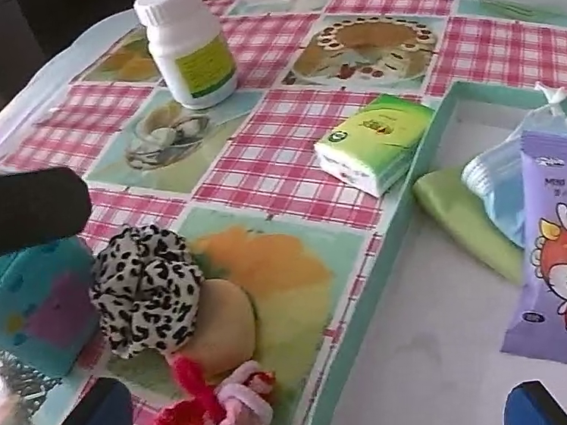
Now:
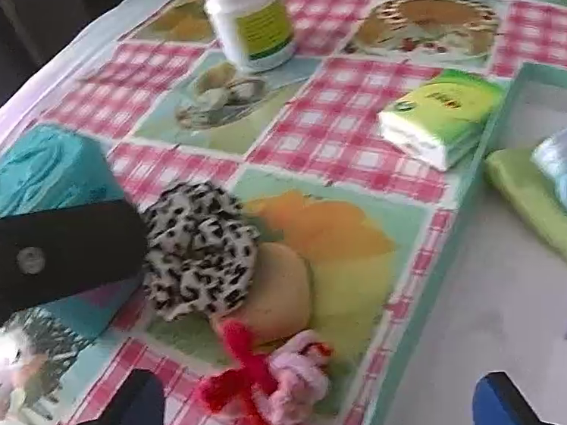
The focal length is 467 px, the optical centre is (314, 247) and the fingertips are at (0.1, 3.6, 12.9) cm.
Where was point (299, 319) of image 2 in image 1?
[244, 350]
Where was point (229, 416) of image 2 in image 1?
out of view
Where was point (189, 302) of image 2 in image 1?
[140, 341]
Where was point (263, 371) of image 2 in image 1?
[213, 401]
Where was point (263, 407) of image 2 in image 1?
out of view
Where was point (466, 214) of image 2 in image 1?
[396, 239]
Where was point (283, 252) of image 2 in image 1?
[227, 288]
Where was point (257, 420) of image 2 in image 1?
out of view
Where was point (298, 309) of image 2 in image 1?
[242, 341]
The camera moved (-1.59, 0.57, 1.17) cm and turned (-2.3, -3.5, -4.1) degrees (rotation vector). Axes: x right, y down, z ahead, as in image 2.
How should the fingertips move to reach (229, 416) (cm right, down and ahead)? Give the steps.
Same point in image 1: out of view, so can't triangulate
Estimated depth ≈ 19.0 cm
Right of the camera ≈ -3.7 cm
Down from the camera ≈ 7.3 cm
From the fingertips = (right, down, depth) - fingertips = (-3.7, 7.3, 19.0) - (0.1, 3.6, 12.9) = (-3.8, 3.7, 6.1) cm
Between the fingers? no
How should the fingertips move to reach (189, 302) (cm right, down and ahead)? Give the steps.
Same point in image 1: (140, 341)
Lens distortion: too large to triangulate
Estimated depth ≈ 19.0 cm
Right of the camera ≈ -5.3 cm
Down from the camera ≈ 2.3 cm
From the fingertips = (right, down, depth) - fingertips = (-5.3, 2.3, 19.0) - (0.1, 3.6, 12.9) = (-5.4, -1.3, 6.1) cm
Between the fingers? no
